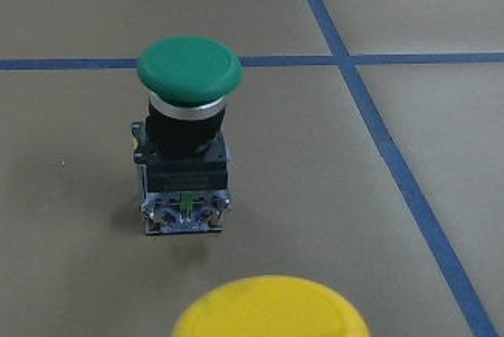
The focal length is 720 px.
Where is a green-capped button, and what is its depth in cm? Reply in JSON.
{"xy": [188, 70], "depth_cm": 26.1}
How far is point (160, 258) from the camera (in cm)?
29.2
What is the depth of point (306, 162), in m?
0.344
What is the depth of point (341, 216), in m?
0.317
